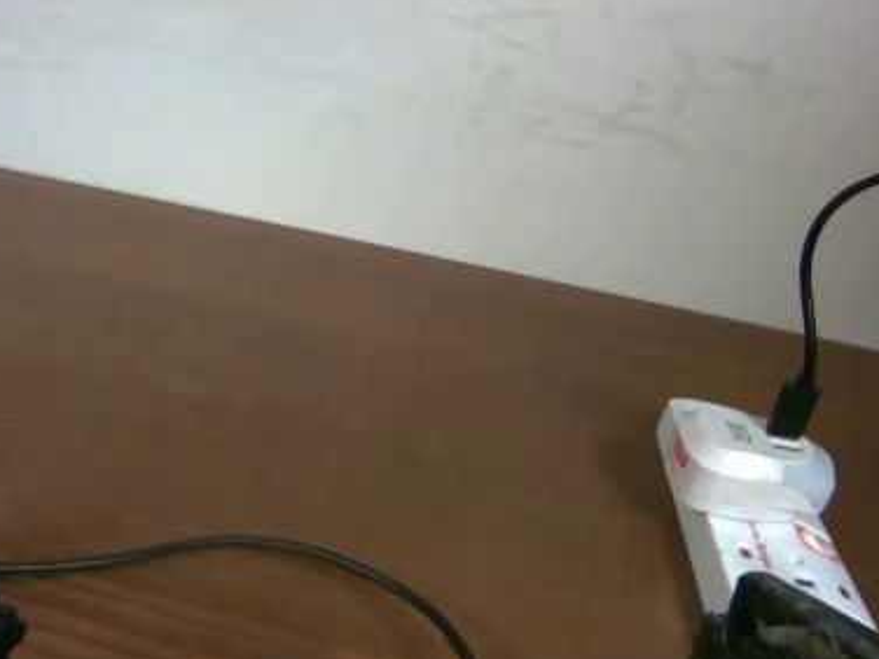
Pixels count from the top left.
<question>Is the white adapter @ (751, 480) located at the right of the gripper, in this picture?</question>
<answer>yes</answer>
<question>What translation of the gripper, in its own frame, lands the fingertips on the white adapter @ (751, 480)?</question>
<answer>right: 17.3 centimeters, down: 13.5 centimeters, forward: 21.2 centimeters</answer>
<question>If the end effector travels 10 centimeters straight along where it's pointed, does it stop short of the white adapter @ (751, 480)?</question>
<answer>yes</answer>
